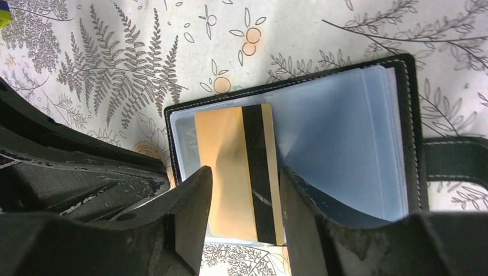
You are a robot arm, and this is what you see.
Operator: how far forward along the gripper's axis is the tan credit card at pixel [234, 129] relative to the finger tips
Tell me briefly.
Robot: Something like 1.8 cm.
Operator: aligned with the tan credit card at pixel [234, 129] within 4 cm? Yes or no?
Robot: Yes
